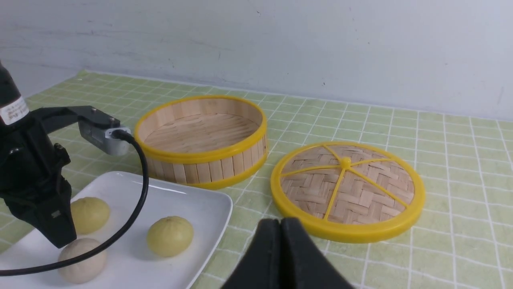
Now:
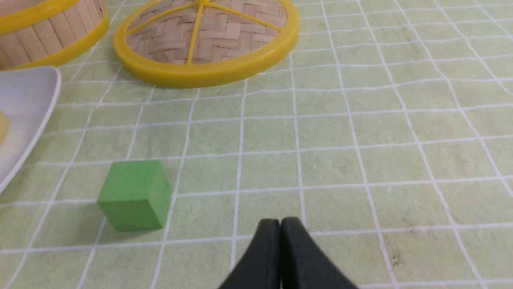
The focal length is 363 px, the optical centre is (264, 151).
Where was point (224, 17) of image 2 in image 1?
[361, 183]
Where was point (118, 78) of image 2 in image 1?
[269, 211]
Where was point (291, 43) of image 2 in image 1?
[415, 220]
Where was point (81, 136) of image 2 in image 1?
[237, 259]
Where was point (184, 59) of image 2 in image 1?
[322, 214]
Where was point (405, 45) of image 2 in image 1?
out of view
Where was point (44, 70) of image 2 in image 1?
[222, 196]
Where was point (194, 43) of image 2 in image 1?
[333, 202]
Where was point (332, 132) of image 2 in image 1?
out of view
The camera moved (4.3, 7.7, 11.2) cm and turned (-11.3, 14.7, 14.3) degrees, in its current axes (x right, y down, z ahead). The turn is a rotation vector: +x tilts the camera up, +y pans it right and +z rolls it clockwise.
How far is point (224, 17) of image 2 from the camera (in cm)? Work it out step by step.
In image 1: (361, 183)
Lens distortion: small
Corrected for the turn = (361, 183) rotated by (11.3, -14.7, -14.3) degrees = (263, 99)
Shift in y = 99 - 17 = 82 px
Pixels from centre = 99 - 151 = -52 px
Depth = (focal length × move down - pixels from centre × move ahead) / shift = (363 × 7.7 - (-52) × 11.2) / 82 = (2795.1 - (-582.4)) / 82 = 3377.5 / 82 = 41.2 cm
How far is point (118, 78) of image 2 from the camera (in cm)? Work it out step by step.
In image 1: (269, 211)
Lens distortion: small
Corrected for the turn = (269, 211) rotated by (11.3, -14.7, -14.3) degrees = (181, 148)
Shift in y = 148 - 78 = 70 px
Pixels from centre = 148 - 151 = -3 px
Depth = (focal length × move down - pixels from centre × move ahead) / shift = (363 × 7.7 - (-3) × 11.2) / 70 = (2795.1 - (-33.6)) / 70 = 2828.7 / 70 = 40.4 cm
